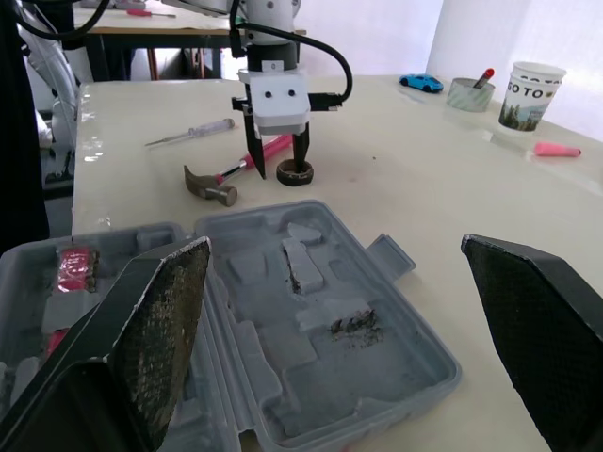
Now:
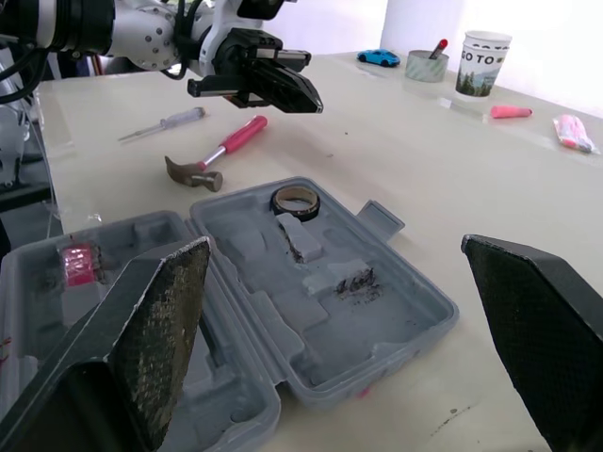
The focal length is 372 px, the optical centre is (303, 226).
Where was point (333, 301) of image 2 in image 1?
[325, 341]
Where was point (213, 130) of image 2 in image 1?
[238, 143]
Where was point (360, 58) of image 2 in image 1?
[402, 82]
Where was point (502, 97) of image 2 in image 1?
[550, 134]
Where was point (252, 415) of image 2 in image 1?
out of view
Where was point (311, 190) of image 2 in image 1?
[323, 216]
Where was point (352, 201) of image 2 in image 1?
[365, 232]
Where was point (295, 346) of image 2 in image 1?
[271, 388]
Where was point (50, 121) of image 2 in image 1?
[86, 121]
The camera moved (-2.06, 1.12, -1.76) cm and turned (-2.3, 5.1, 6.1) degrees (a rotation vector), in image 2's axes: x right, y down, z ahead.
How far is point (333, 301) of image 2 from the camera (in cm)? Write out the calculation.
In image 1: (325, 341)
Lens distortion: small
With the camera's turn undone = (325, 341) rotated by (2.3, -5.1, -6.1) degrees = (303, 323)
Parallax in x = 303 - 333 = -30 px
Pixels from centre = 303 - 303 = 0 px
Depth = (focal length × move right - pixels from centre × move ahead) / parallax = (372 × (-2.06) - 0 × (-1.76)) / (-30) = (-766.32 - 0) / (-30) = -766.32 / (-30) = 25.5 cm
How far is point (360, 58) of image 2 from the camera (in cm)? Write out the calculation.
In image 1: (402, 82)
Lens distortion: small
With the camera's turn undone = (402, 82) rotated by (2.3, -5.1, -6.1) degrees = (352, 59)
Parallax in x = 352 - 360 = -8 px, too small to triangulate
Depth by eye ≈ 83.3 cm
